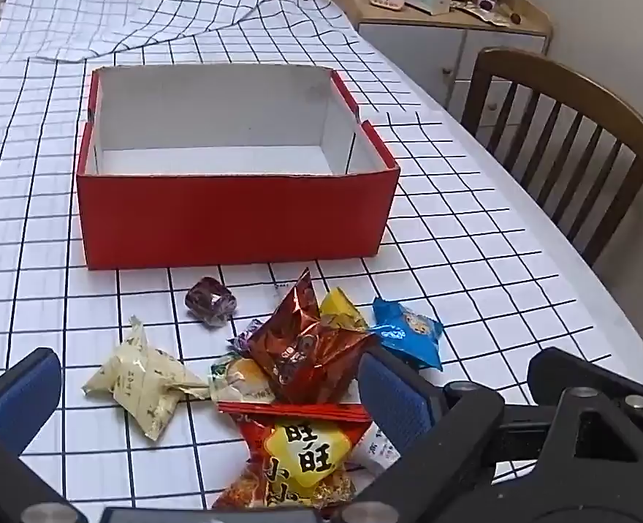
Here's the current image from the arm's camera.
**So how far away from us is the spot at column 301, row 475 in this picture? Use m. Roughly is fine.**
0.31 m

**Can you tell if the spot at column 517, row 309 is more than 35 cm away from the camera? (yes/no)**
yes

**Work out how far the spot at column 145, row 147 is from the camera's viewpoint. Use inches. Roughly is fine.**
24 in

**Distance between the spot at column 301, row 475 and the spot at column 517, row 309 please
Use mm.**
319 mm

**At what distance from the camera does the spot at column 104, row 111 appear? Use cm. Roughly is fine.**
57 cm

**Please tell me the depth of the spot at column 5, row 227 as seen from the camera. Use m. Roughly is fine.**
0.49 m

